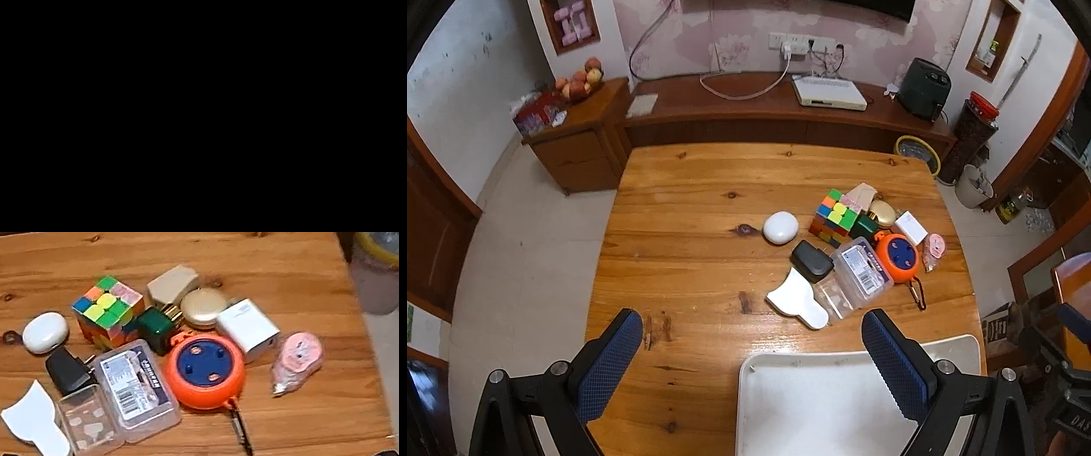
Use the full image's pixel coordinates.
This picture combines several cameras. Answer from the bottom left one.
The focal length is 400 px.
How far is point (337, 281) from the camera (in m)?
0.48
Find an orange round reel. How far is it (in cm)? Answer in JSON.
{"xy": [207, 370], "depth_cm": 36.9}
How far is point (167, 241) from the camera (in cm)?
52.3
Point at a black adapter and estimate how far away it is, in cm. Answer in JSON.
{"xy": [68, 370], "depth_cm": 38.4}
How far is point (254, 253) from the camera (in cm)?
50.7
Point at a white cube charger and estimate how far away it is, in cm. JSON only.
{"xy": [249, 328], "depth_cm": 40.4}
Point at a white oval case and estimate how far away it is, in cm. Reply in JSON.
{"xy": [44, 333], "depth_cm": 41.4}
